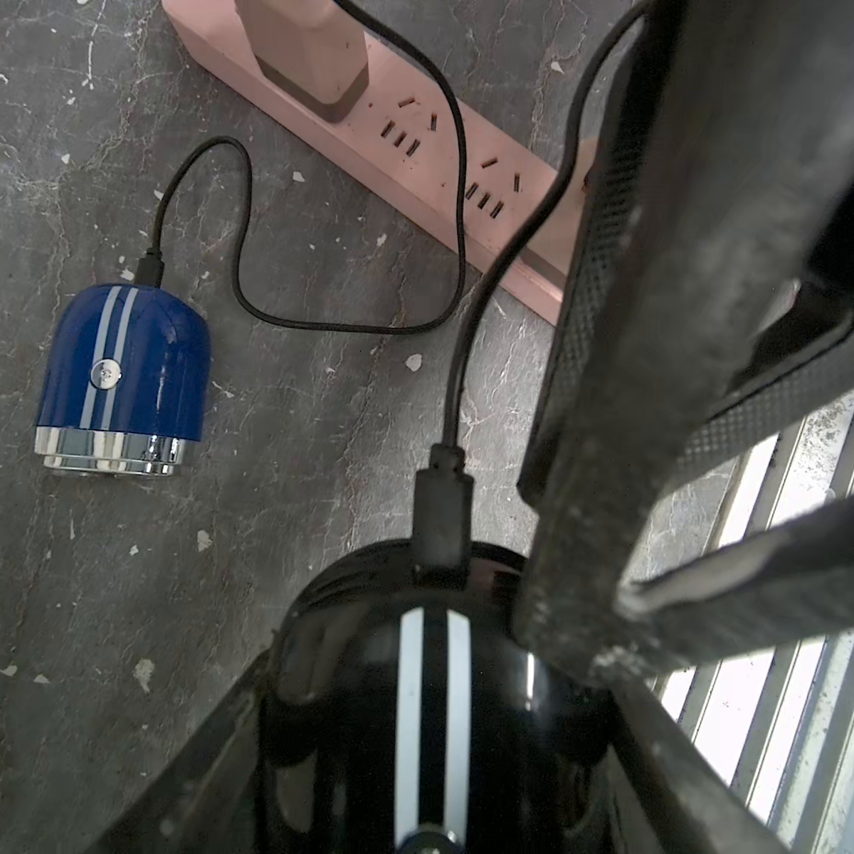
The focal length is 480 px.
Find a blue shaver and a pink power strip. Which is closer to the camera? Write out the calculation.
Blue shaver: at (121, 410), depth ~ 16.9 cm
Pink power strip: at (391, 144), depth ~ 19.4 cm
Depths: 16.9 < 19.4
Answer: blue shaver
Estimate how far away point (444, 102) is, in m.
0.198
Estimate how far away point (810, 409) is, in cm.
8.0
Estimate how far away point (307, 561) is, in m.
0.197
